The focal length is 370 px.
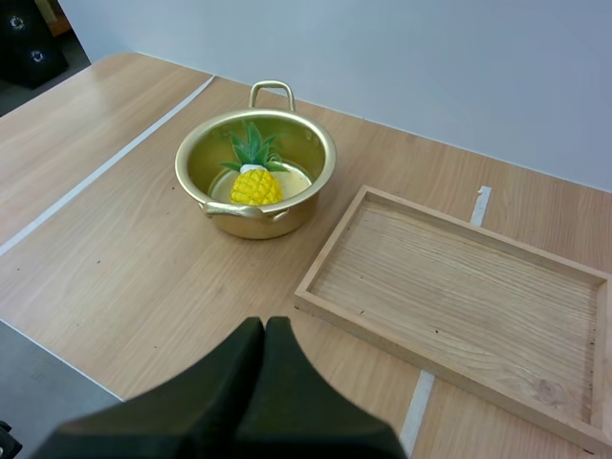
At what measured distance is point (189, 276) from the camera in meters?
0.38

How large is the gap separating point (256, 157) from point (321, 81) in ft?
0.63

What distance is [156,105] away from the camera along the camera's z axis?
56.1 cm

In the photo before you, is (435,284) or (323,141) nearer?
(435,284)

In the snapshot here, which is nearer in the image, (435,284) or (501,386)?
(501,386)

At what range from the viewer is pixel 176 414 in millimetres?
58

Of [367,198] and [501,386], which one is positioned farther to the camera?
[367,198]

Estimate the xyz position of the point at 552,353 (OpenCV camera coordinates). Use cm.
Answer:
(21.1, 10.4, 31.7)

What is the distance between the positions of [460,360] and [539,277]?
0.419 ft

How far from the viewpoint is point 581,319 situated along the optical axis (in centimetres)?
33.6

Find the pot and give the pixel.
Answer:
(251, 223)

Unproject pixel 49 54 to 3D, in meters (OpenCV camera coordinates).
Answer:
(-1.295, -0.892, 1.835)

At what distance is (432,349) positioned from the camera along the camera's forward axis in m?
0.32

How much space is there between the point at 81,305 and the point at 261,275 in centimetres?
17.5

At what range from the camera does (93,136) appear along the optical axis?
51.7cm

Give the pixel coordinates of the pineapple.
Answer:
[255,186]

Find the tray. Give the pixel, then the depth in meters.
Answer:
[459, 288], 0.357 meters

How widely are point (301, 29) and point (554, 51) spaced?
0.29 meters

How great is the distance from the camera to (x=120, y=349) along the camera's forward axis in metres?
0.33

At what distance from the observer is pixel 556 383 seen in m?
0.30
